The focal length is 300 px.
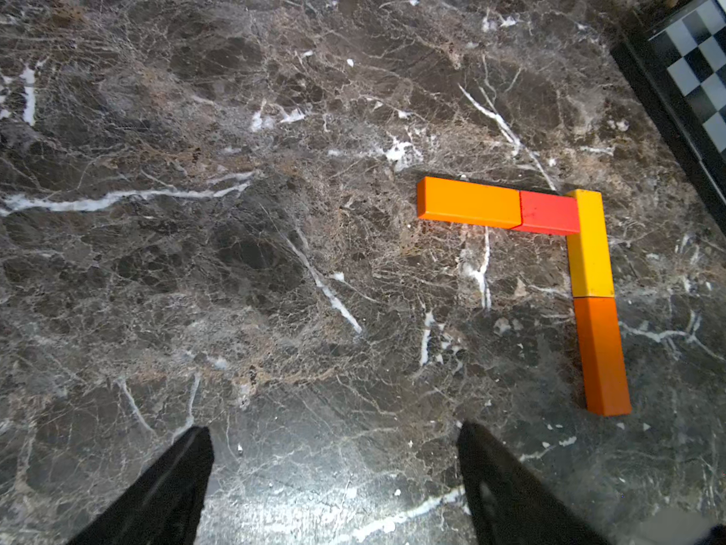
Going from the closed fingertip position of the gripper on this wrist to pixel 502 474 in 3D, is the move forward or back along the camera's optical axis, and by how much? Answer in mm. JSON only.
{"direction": "back", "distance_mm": 19}

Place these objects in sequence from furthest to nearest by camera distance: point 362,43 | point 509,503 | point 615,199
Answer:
point 615,199
point 362,43
point 509,503

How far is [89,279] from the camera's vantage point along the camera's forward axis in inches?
6.95

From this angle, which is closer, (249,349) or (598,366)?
(249,349)

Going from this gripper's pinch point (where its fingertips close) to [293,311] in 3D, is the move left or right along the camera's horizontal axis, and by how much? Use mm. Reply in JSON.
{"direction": "left", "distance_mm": 40}

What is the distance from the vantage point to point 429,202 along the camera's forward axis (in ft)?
0.811

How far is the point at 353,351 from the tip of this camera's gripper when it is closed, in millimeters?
130

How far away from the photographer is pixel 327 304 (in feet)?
0.736

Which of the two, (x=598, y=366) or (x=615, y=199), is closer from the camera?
(x=598, y=366)

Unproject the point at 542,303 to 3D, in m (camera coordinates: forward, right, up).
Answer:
(0.287, 0.155, -0.025)

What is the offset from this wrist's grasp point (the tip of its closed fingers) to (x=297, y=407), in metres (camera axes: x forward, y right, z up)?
(0.112, -0.035, -0.038)

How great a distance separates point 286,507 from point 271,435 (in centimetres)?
4.3

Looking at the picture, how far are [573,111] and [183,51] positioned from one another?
36.8 centimetres

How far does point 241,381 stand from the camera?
0.199 metres

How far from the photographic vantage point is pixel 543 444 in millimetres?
267

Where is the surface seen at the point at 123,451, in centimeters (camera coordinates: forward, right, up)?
(17.2, -14.5, -10.1)

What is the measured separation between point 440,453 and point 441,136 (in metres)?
0.242

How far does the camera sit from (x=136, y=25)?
0.205m

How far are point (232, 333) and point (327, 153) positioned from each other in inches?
5.78

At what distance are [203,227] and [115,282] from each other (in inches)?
2.50

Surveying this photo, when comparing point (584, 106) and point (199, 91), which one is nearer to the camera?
point (199, 91)

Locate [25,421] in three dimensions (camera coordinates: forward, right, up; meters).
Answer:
(0.158, -0.196, -0.081)

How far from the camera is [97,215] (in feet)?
0.598

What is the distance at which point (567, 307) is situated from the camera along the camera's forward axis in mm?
295

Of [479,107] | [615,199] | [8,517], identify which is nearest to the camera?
[8,517]

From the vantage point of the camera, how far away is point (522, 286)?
11.14 inches

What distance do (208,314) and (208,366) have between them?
3.1 cm
